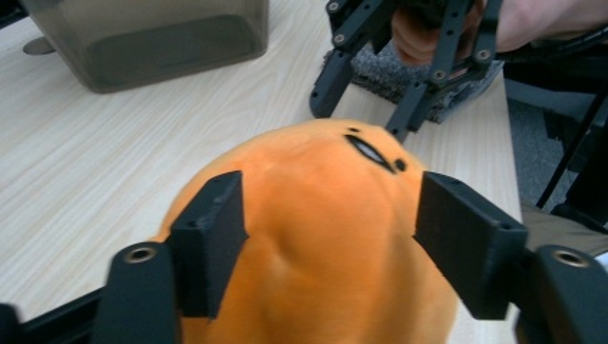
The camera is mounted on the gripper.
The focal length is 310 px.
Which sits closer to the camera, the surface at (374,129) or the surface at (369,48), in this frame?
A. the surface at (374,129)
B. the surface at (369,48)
A

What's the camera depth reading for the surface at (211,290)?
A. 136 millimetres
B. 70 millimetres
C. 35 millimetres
B

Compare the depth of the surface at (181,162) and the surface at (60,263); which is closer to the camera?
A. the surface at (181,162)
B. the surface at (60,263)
B

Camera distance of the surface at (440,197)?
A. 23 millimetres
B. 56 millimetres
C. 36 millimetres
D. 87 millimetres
D

